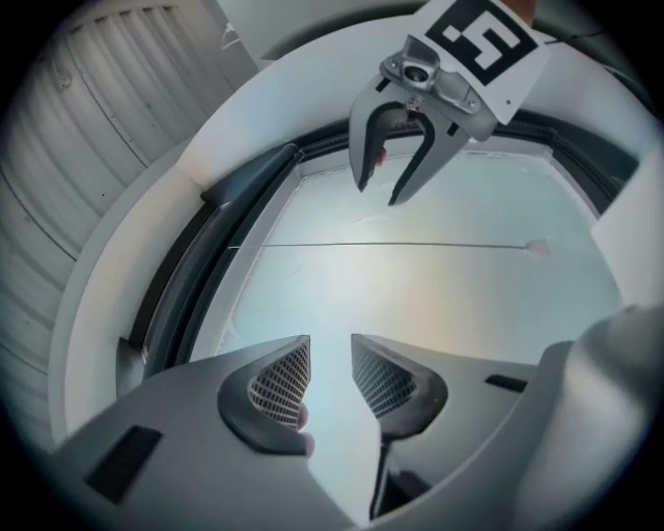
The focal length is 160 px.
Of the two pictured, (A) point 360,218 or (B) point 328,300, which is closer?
(B) point 328,300

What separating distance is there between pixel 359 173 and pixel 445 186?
0.216 m

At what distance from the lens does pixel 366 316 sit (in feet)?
0.576

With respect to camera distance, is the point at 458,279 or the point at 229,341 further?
the point at 229,341

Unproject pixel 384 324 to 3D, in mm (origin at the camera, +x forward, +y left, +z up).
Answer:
(164, -57, -68)

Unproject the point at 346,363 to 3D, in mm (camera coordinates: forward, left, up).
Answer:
(154, -14, -110)

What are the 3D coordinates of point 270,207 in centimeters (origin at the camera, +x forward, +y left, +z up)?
(34.0, 14.6, 13.0)

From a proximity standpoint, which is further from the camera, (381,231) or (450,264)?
(381,231)

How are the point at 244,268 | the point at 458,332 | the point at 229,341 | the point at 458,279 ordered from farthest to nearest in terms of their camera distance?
the point at 244,268
the point at 229,341
the point at 458,279
the point at 458,332

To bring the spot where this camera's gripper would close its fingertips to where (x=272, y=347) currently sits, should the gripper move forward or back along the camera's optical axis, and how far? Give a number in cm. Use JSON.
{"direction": "back", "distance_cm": 2.2}

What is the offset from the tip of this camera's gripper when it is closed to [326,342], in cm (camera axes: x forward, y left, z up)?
(6.5, 1.6, -4.1)

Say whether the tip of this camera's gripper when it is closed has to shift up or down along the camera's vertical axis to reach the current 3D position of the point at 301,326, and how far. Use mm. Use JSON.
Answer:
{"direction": "down", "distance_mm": 30}

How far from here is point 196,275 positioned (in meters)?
0.192

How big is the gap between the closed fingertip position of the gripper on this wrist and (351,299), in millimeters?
87

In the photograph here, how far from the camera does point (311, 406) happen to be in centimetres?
13.8

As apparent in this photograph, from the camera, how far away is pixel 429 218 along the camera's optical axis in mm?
217

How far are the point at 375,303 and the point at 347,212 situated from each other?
0.186 metres

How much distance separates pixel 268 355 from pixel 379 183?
0.354 meters

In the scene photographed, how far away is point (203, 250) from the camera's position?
0.696 ft

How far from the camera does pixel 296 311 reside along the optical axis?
0.214 meters

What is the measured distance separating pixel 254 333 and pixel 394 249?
24.5 cm

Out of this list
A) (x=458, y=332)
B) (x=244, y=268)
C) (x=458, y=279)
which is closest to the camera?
(x=458, y=332)

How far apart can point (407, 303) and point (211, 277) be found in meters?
0.269

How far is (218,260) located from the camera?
21.6 cm

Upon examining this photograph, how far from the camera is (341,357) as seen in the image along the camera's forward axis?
0.160 m

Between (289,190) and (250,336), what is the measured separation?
0.373 meters

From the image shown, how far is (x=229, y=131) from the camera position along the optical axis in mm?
420
